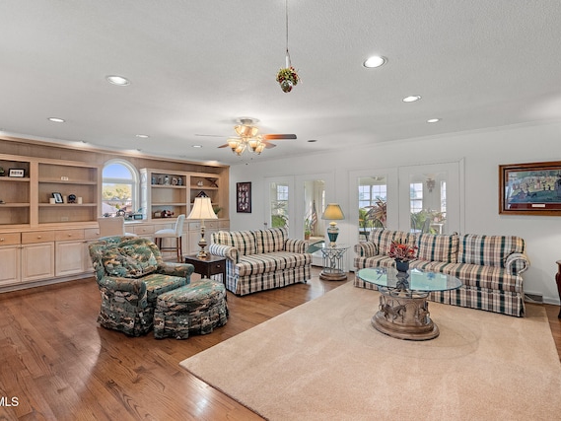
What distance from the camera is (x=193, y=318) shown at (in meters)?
3.05

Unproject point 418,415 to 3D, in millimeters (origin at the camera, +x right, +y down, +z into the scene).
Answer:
(858, 1274, 1909)

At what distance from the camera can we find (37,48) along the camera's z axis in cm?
215

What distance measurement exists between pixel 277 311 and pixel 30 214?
437cm

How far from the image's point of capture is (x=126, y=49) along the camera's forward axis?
7.14 ft

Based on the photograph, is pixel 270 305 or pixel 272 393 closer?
pixel 272 393

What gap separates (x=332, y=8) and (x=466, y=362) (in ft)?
9.18

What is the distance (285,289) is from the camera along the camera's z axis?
4.78 metres

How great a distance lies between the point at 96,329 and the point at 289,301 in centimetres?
226

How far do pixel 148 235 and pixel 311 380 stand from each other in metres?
5.25

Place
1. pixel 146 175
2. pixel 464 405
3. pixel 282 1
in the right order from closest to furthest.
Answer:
pixel 282 1 → pixel 464 405 → pixel 146 175

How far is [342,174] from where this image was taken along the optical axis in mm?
6115

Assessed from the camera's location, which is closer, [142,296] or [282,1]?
[282,1]

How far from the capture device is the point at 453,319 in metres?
3.44

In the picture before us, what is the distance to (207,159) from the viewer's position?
7.50 metres

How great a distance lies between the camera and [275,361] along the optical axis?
2.56 m

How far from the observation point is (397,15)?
1.77 meters

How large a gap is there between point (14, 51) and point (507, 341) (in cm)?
471

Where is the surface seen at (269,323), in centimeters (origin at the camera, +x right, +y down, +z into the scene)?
(-12, 123, 335)

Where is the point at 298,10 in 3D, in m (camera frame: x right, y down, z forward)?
(0.10, -1.12, 1.73)

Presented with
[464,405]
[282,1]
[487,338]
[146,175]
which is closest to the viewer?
[282,1]

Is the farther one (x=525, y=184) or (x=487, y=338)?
(x=525, y=184)

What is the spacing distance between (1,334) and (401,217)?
5569mm
